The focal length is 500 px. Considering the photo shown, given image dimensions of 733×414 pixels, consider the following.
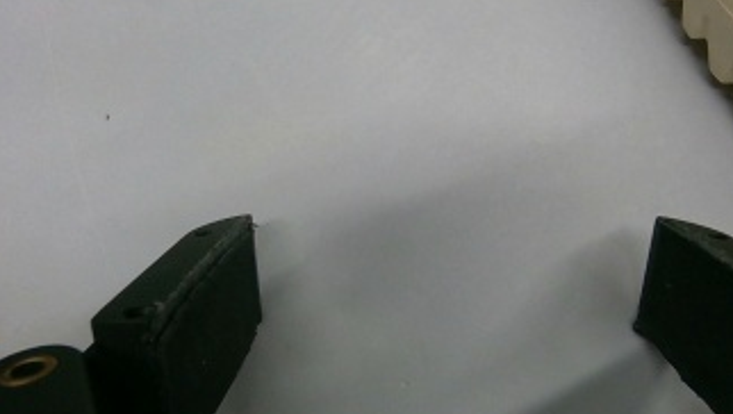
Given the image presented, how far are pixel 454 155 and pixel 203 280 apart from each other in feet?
0.230

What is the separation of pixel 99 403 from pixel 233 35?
110mm

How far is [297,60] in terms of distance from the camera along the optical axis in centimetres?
13.9

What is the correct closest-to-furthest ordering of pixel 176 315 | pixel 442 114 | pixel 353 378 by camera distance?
pixel 176 315, pixel 353 378, pixel 442 114

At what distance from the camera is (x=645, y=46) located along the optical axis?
13.3 cm

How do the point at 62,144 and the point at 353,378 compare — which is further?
the point at 62,144

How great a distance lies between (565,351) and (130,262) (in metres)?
0.097

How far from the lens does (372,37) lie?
141 millimetres

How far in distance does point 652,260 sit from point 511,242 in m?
0.032

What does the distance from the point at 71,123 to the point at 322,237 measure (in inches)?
2.96

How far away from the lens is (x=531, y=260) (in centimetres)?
10.8

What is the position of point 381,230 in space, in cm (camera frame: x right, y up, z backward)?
(0.4, -0.6, -11.4)

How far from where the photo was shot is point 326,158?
0.124m

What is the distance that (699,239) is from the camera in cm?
7.4

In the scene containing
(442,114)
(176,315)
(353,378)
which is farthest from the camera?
(442,114)

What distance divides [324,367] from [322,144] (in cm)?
5.4

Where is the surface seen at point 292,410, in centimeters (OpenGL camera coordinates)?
(-1.4, -4.0, -9.8)

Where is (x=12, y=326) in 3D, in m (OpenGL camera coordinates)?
(-0.075, -0.025, -0.110)

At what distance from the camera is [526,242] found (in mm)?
110

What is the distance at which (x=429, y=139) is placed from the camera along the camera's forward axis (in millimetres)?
124

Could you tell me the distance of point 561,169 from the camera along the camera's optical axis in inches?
4.62

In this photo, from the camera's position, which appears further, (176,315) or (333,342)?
(333,342)

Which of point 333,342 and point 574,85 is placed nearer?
point 333,342
